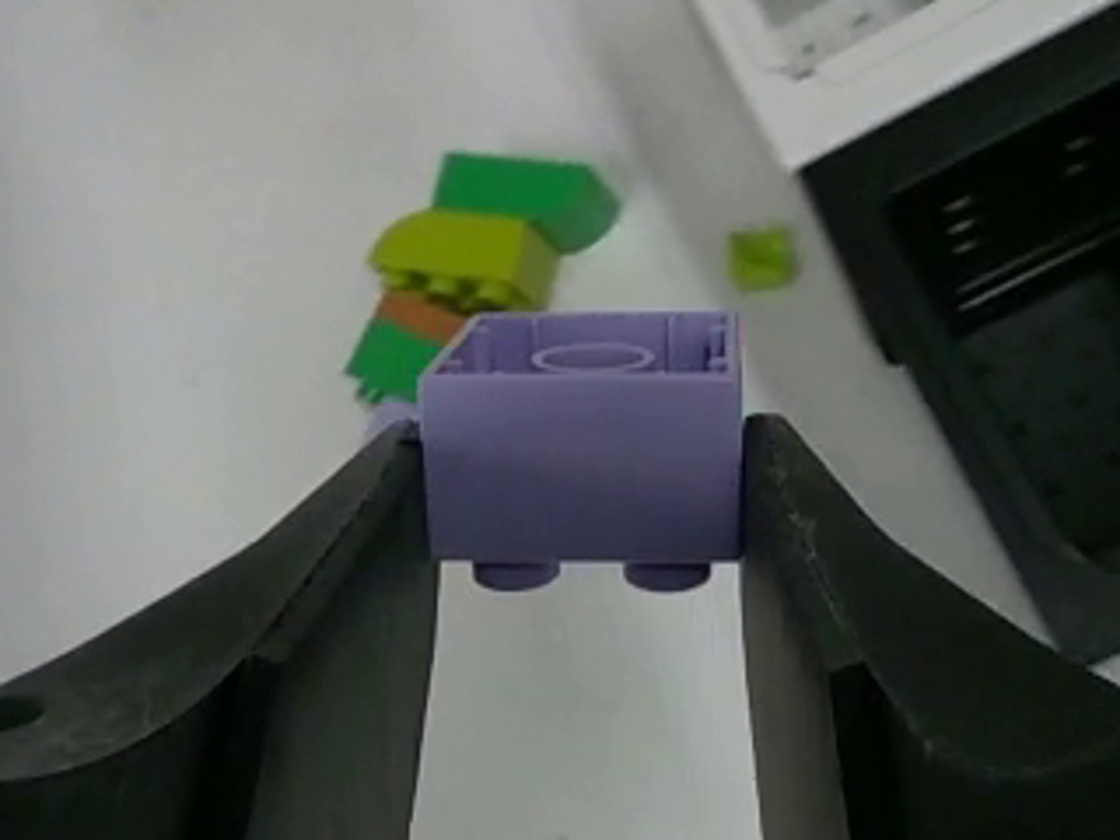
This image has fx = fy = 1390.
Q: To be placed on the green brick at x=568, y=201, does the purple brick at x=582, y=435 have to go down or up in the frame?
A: up
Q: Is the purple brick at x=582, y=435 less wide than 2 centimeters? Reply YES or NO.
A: NO
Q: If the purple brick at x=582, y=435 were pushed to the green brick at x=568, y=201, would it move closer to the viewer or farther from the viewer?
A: farther
